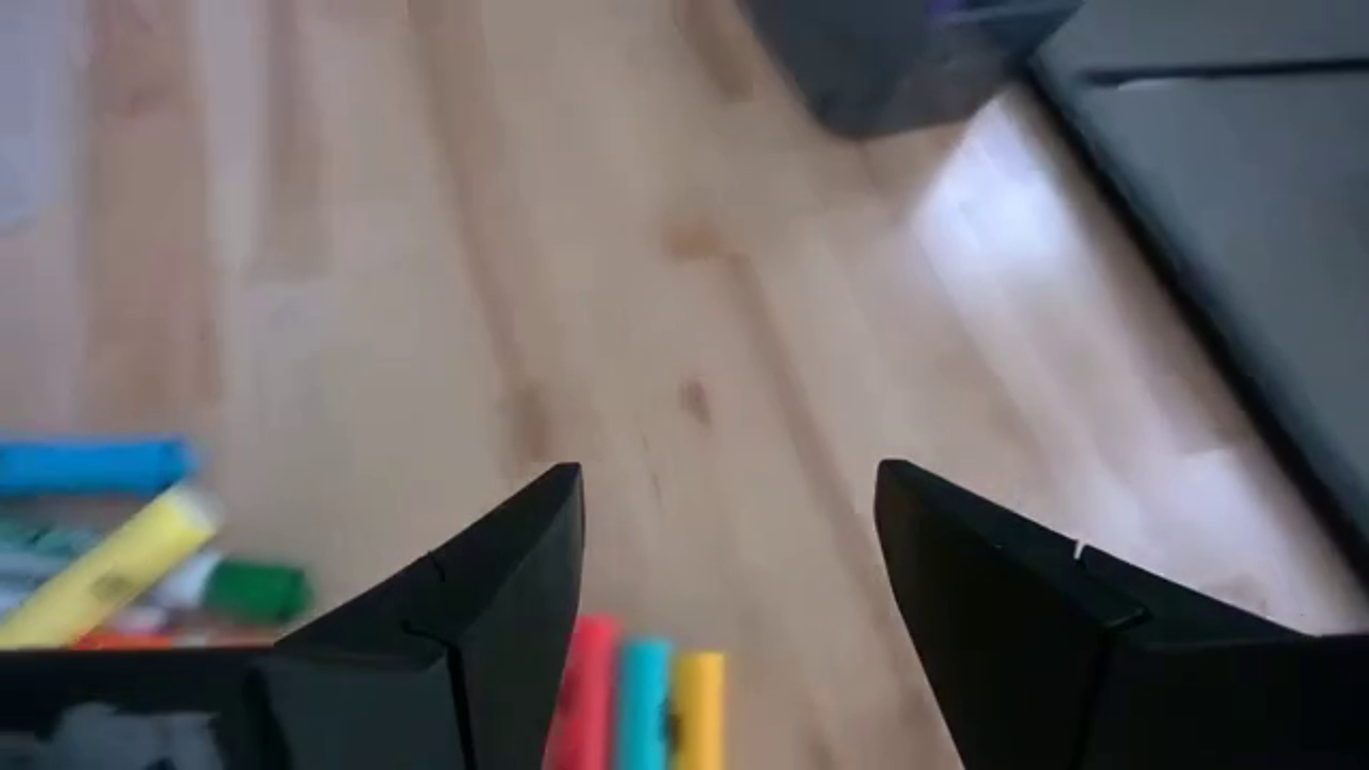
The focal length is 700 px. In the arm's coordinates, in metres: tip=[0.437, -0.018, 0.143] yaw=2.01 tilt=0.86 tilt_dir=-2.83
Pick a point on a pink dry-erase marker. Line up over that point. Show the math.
Pink dry-erase marker: at (587, 713)
Spot straight below the gripper: (645, 640)
Gap right in the picture ~ -0.019 m
Gap up in the picture ~ -0.024 m
Picture right, in the arm's axes = (cos(yaw), sin(yaw)) = (cos(2.01), sin(2.01)) = (-0.425, 0.905)
Picture up, in the arm's axes = (-sin(yaw), cos(yaw)) = (-0.905, -0.425)
Move = gap right * picture right + gap up * picture up = -0.019 * (-0.425, 0.905) + (-0.024) * (-0.905, -0.425) = (0.030, -0.007) m
Goal = tip + move = (0.437, -0.018) + (0.030, -0.007) = (0.467, -0.025) m
Length of the move = sqrt(0.030**2 + (-0.007)**2) = 0.031 m
Lined up already (within 0.02 m)? 0.031 >= 0.02, so no
